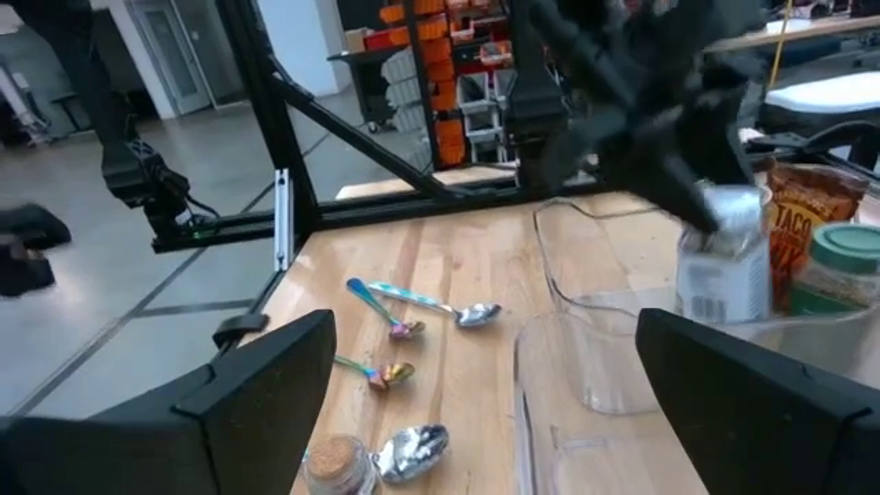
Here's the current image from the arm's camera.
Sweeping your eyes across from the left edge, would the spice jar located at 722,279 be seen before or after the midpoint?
After.
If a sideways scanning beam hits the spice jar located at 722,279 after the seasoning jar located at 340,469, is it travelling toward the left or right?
Right.
